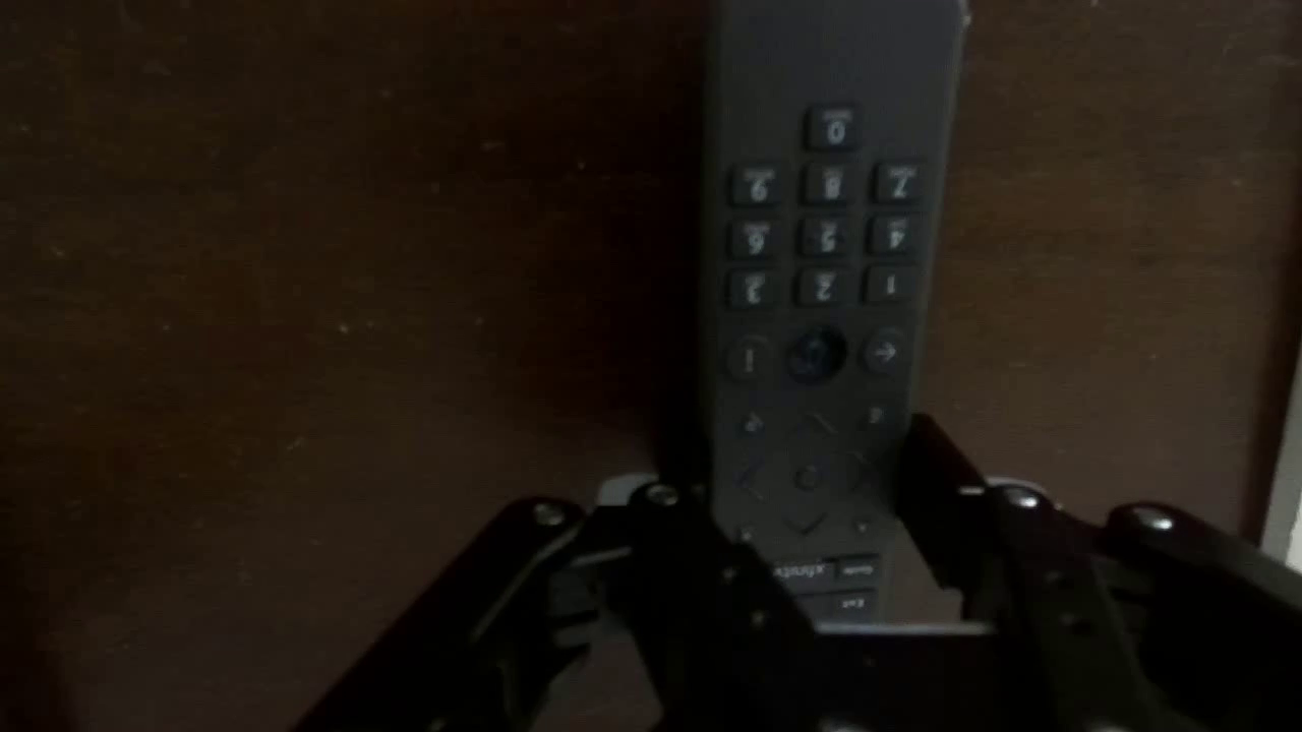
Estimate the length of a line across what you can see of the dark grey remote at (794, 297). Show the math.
Physical size ≈ 4.4 cm
Endpoints: (700, 285), (922, 314)
Apparent size = √((922 − 700)² + (314 − 285)²) = 224 px
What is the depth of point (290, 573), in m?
0.17
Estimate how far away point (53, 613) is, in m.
0.17
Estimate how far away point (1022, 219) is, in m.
0.16
